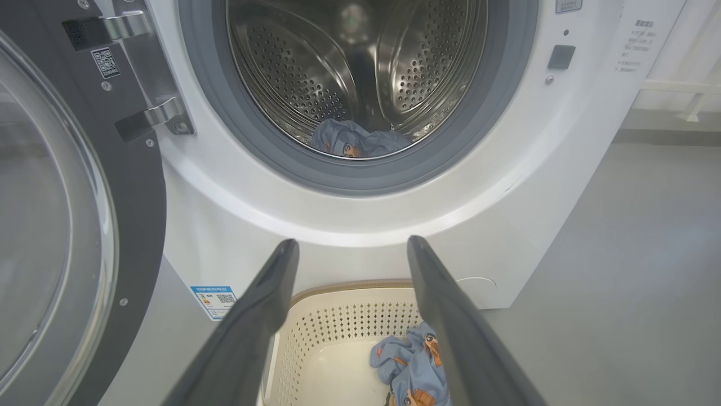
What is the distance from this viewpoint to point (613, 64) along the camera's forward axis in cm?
26.0

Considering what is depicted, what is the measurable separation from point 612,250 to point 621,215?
7.13 inches

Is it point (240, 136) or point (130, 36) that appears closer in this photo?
point (130, 36)

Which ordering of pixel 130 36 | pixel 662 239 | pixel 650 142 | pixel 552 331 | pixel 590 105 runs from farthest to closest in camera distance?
pixel 650 142 → pixel 662 239 → pixel 552 331 → pixel 590 105 → pixel 130 36

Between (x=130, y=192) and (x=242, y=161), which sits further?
(x=242, y=161)

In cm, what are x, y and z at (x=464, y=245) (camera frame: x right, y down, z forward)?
(15.7, 7.1, 40.8)

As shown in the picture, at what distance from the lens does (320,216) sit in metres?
0.382

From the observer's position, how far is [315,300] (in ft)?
1.435

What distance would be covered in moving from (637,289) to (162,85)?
0.897 m

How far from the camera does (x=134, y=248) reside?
0.247 meters

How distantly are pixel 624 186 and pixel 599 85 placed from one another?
88.3 cm

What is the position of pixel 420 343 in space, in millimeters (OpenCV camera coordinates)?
(96, 227, 428)

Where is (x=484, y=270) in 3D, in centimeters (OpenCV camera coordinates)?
(20.3, 11.9, 44.7)

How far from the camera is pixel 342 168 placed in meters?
0.360

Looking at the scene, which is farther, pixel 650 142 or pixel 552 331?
pixel 650 142

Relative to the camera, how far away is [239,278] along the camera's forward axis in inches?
16.94

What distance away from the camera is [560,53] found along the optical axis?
0.869ft

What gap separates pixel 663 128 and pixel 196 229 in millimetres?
1711

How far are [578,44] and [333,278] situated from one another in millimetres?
417

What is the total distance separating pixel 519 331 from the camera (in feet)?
1.667

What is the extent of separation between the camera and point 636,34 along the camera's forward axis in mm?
245

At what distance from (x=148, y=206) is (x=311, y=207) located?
0.177 m

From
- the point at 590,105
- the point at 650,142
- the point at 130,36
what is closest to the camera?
the point at 130,36
